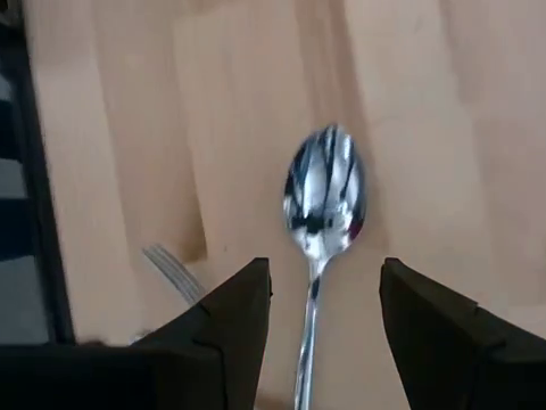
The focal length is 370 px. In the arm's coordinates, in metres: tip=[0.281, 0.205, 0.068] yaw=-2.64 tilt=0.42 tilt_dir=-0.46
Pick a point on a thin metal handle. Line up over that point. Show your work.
Thin metal handle: at (304, 380)
Where the gripper would land: (350, 243)
Offset right in the image: about -0.022 m
Offset up in the image: about -0.070 m
Image right, in the arm's axes = (cos(yaw), sin(yaw)) = (cos(-2.64), sin(-2.64)) = (-0.877, -0.481)
Image up, in the arm's axes = (-sin(yaw), cos(yaw)) = (0.481, -0.877)
Move = offset right * image right + offset up * image up = -0.022 * (-0.877, -0.481) + (-0.070) * (0.481, -0.877) = (-0.014, 0.072) m
New position = tip + move = (0.281, 0.205) + (-0.014, 0.072) = (0.267, 0.277) m
Distance to move = sqrt((-0.014)^2 + 0.072^2) = 0.073 m
Lined up to begin with (within 0.02 m)? 0.073 >= 0.02, so no
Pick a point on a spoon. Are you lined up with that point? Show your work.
Spoon: at (324, 203)
Where the gripper would land: (350, 243)
Offset right in the image: about -0.010 m
Offset up in the image: about 0.019 m
Image right, in the arm's axes = (cos(yaw), sin(yaw)) = (cos(-2.64), sin(-2.64)) = (-0.877, -0.481)
Image up, in the arm's axes = (-sin(yaw), cos(yaw)) = (0.481, -0.877)
Move = offset right * image right + offset up * image up = -0.010 * (-0.877, -0.481) + 0.019 * (0.481, -0.877) = (0.018, -0.012) m
New position = tip + move = (0.281, 0.205) + (0.018, -0.012) = (0.299, 0.193) m
Distance to move = sqrt(0.018^2 + (-0.012)^2) = 0.022 m
Lined up (within 0.02 m)? 0.022 >= 0.02, so no
